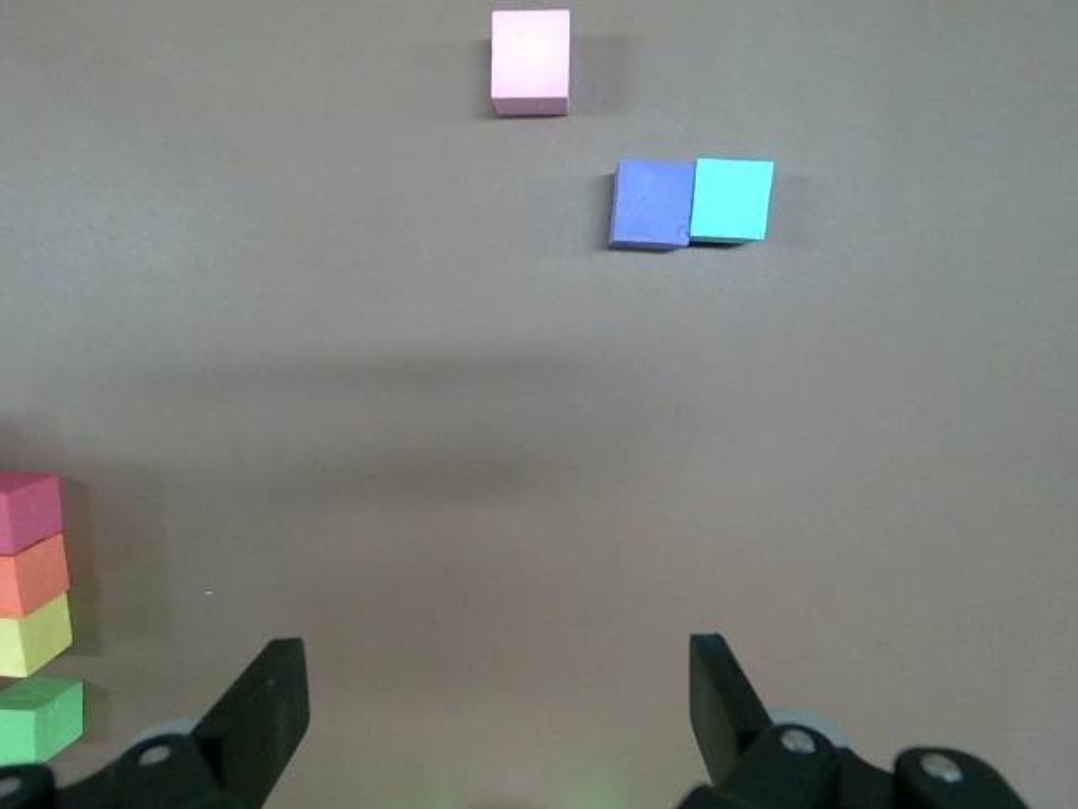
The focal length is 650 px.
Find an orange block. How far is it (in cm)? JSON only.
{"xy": [31, 573], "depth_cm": 61.1}
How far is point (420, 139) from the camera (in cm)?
56.2
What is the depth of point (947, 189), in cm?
54.5
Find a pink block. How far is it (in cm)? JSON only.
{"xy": [31, 518], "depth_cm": 60.9}
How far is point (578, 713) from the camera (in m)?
0.662
